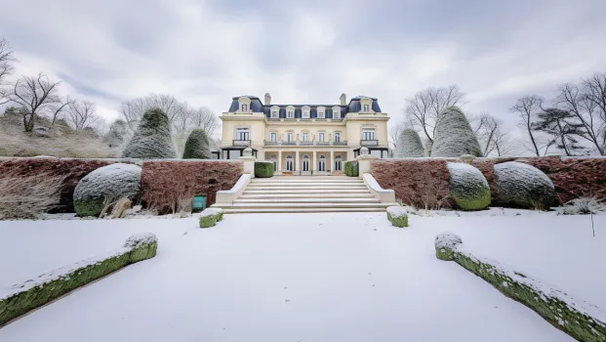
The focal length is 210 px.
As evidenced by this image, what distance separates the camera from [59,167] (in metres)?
7.75

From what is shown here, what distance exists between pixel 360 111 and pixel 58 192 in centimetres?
2646

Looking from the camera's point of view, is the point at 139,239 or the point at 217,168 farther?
the point at 217,168

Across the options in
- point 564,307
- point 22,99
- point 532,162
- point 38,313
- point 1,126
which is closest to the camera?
point 564,307

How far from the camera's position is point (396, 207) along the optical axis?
560 cm

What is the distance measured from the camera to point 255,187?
902 cm

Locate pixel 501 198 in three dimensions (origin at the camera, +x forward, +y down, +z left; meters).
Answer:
(7.98, 1.05, -7.48)

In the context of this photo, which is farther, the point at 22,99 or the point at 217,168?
the point at 22,99

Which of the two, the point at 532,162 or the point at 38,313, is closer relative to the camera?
the point at 38,313

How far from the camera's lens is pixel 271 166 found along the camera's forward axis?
11.3 meters

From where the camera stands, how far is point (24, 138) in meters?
16.2

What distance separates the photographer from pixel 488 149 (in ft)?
103

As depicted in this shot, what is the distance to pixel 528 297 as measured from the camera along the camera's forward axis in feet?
6.89

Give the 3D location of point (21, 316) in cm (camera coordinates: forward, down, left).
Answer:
(201, 138, 267)

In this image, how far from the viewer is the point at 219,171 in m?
8.91

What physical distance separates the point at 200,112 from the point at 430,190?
126 feet

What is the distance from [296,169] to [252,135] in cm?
686

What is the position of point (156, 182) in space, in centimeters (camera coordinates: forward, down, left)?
(804, 43, 557)

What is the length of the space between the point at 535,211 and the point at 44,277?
11728 mm

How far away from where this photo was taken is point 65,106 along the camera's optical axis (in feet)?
78.7

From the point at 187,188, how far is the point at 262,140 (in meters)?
18.5

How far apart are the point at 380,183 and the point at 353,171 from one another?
2065 millimetres

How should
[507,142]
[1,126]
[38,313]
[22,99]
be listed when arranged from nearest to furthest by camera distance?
[38,313] < [1,126] < [22,99] < [507,142]
